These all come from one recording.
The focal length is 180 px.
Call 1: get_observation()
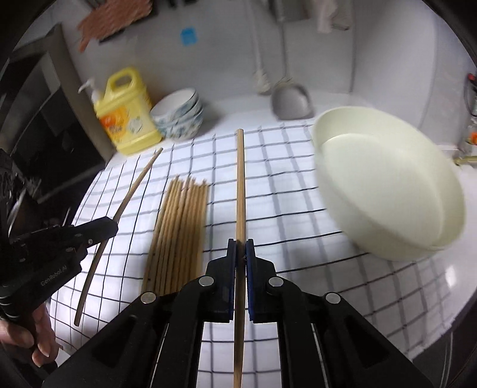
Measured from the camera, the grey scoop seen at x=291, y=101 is 348 mm away.
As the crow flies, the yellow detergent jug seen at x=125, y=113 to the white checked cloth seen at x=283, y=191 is 383 mm.
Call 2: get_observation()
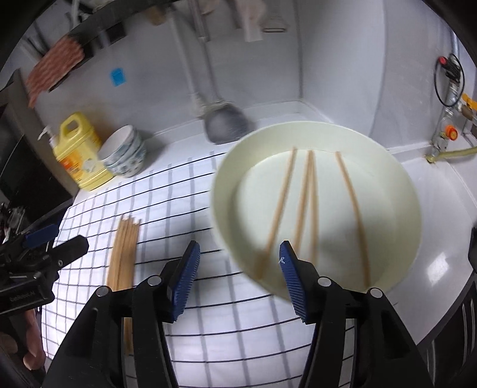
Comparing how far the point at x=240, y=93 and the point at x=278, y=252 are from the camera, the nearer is the point at x=278, y=252.
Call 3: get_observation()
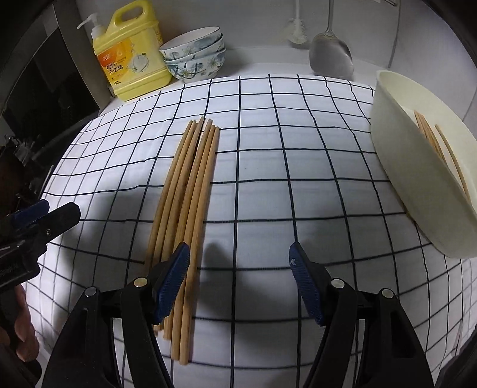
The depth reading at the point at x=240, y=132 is 198 mm.
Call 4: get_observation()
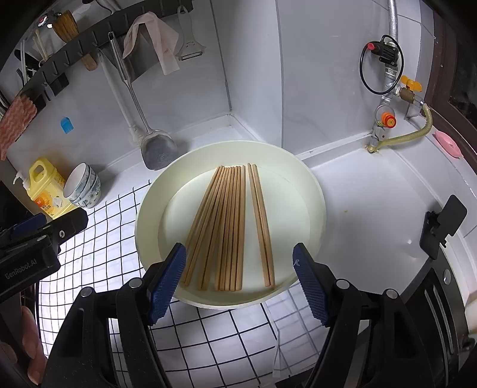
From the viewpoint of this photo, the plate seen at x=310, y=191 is 276 mm away.
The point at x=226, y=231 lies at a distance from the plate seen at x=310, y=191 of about 147 mm.
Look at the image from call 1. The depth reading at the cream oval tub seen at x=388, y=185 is 214 mm.
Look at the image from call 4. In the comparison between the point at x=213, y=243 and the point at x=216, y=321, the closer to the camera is the point at x=216, y=321.
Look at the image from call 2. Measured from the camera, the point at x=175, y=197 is 327 mm away.
